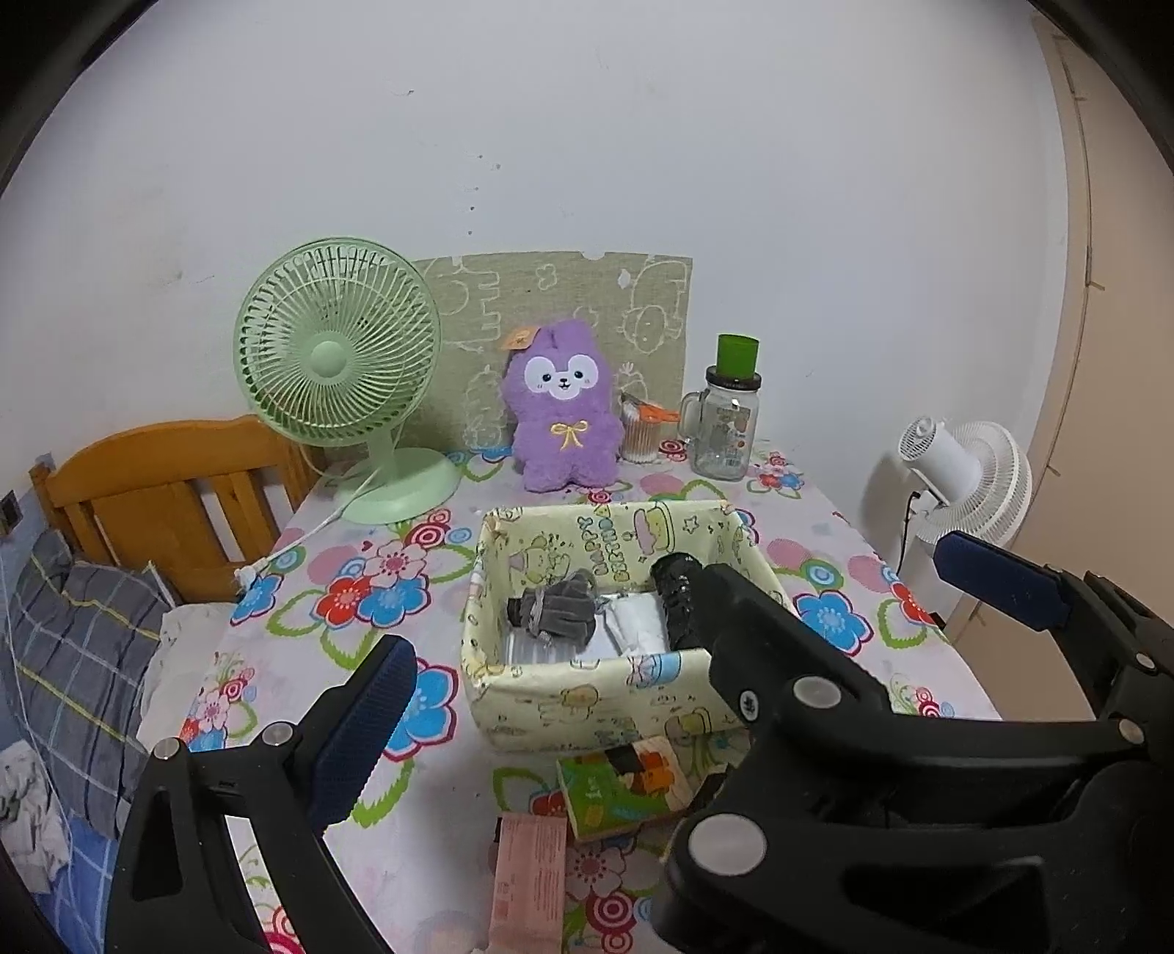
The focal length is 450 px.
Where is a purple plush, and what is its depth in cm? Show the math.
Location: (556, 385)
Endpoints: (516, 416), (611, 398)
Apparent span = √((611 − 516)² + (416 − 398)²) = 97 px
True span ≈ 12.0 cm
Distance = focal length × true span / apparent span = 450 × 12.0 / 97 = 55.7 cm
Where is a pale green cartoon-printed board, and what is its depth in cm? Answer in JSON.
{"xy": [629, 296], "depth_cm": 57.4}
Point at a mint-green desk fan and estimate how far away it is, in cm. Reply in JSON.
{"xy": [336, 343], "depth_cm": 33.8}
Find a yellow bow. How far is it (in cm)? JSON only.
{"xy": [569, 432], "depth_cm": 53.0}
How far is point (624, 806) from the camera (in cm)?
21.9
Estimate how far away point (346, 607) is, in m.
0.376
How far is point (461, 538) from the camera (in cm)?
47.5
